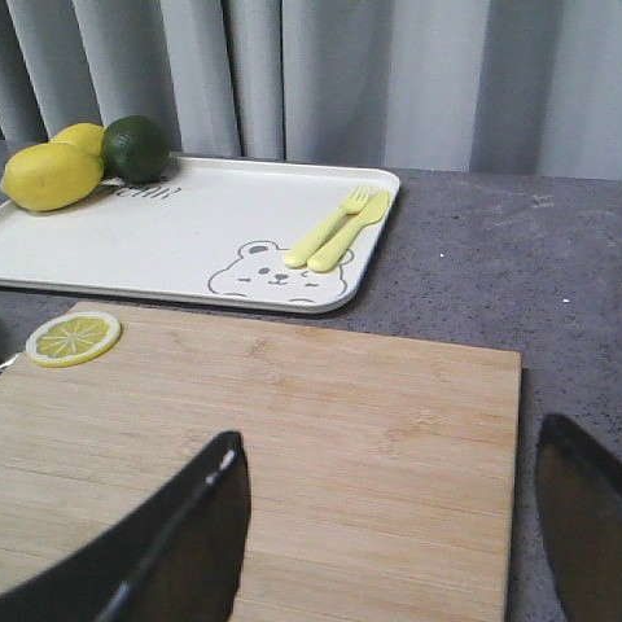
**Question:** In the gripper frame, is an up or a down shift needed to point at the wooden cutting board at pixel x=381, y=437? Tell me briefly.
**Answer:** Go down.

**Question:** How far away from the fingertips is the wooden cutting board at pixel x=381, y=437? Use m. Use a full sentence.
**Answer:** From the fingertips, the distance to the wooden cutting board at pixel x=381, y=437 comes to 0.246 m.

